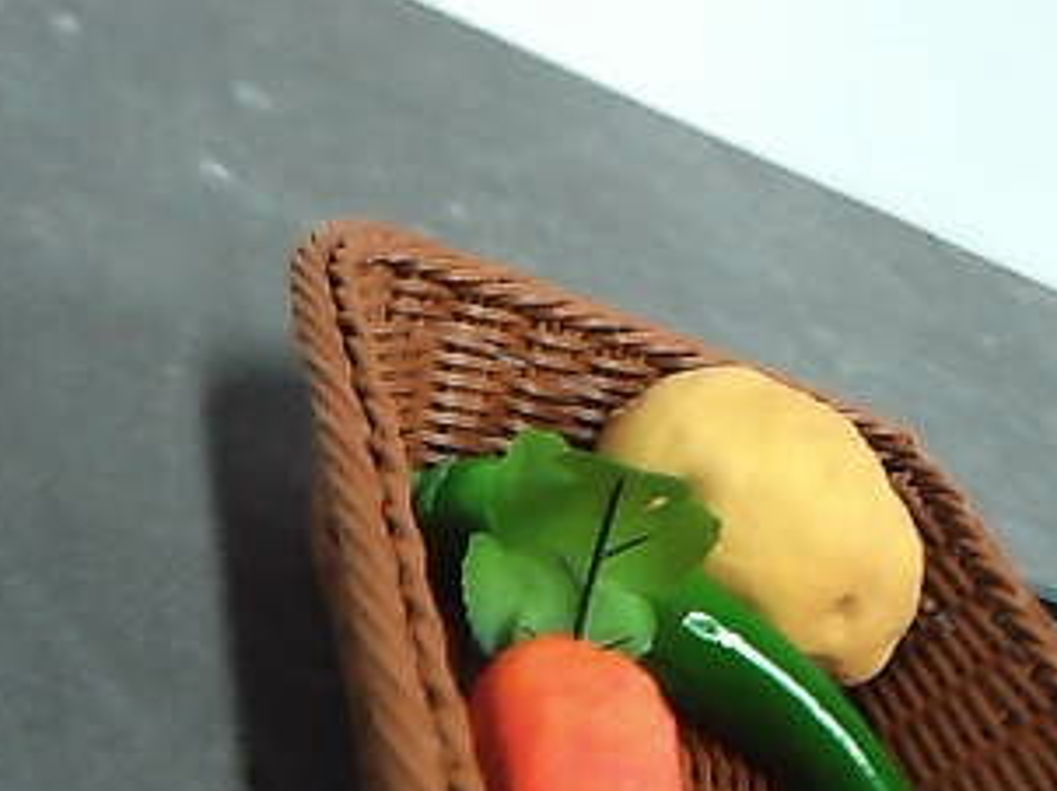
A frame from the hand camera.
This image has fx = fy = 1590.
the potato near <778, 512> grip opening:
5.1 cm
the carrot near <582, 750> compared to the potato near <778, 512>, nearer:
the carrot
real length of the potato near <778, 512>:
8.5 cm
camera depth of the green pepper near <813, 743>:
35.7 cm
